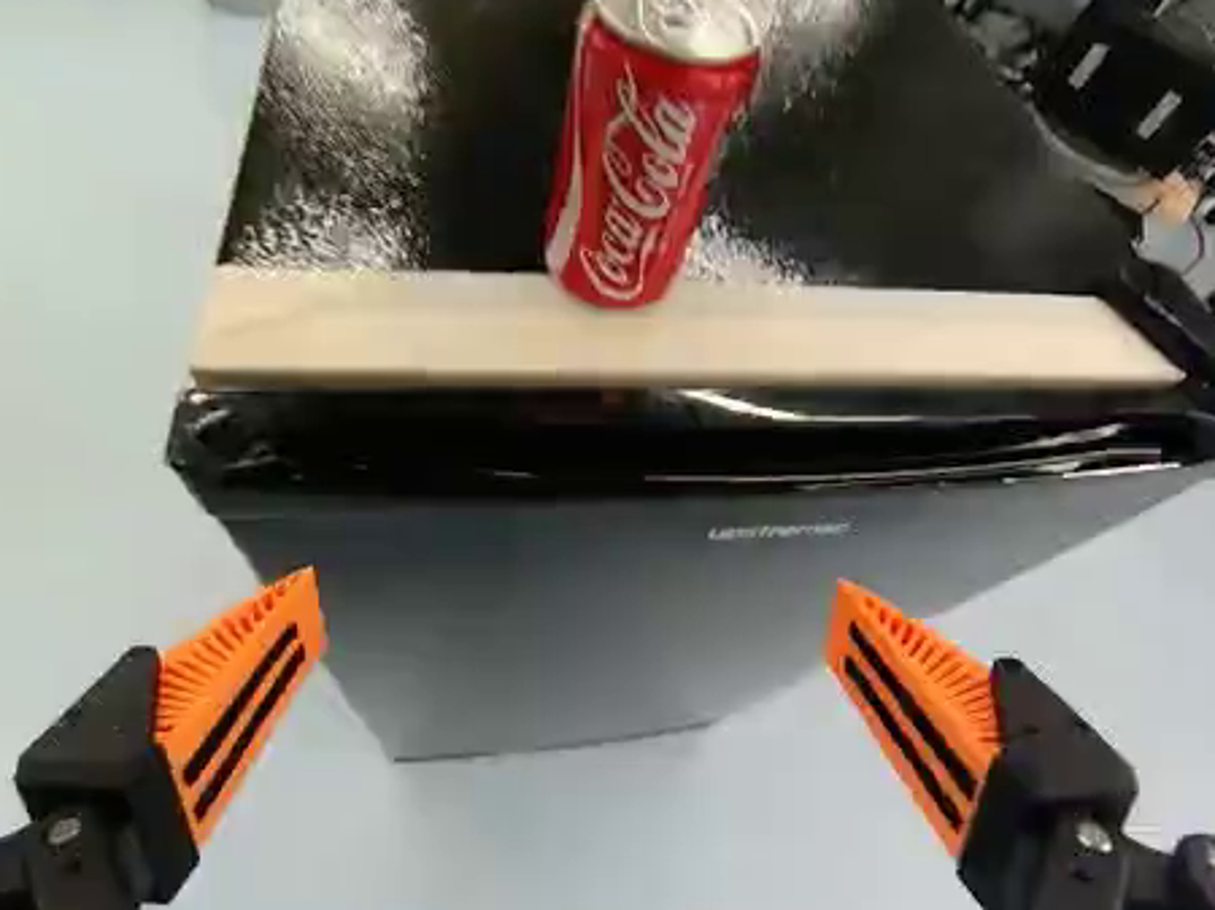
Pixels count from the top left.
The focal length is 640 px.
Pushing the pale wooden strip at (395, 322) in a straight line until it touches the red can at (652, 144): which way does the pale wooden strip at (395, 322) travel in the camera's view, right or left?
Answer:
right
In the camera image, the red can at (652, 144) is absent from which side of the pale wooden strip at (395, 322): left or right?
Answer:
left
